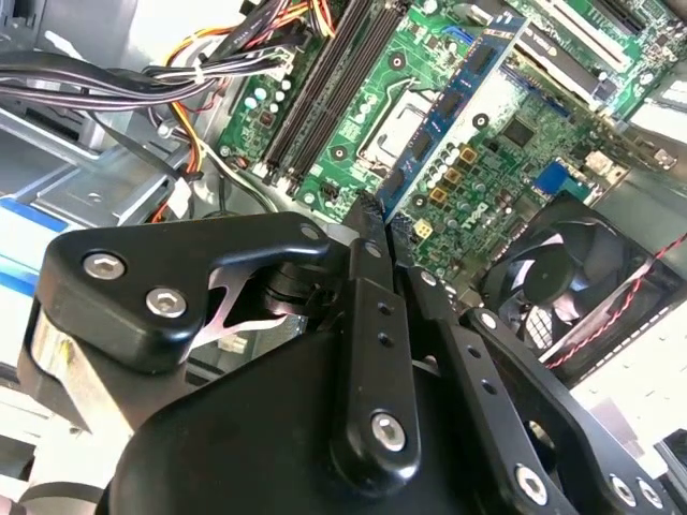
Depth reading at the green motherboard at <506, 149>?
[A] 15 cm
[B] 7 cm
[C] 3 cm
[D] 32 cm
D
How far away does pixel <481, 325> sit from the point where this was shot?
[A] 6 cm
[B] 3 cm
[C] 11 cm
C
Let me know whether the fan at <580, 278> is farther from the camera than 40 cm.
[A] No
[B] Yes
A
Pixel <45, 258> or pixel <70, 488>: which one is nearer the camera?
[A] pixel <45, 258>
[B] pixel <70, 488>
A
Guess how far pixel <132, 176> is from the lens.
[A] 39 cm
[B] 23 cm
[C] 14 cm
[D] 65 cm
B
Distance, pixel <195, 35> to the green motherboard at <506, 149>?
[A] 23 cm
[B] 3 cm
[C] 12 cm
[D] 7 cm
A
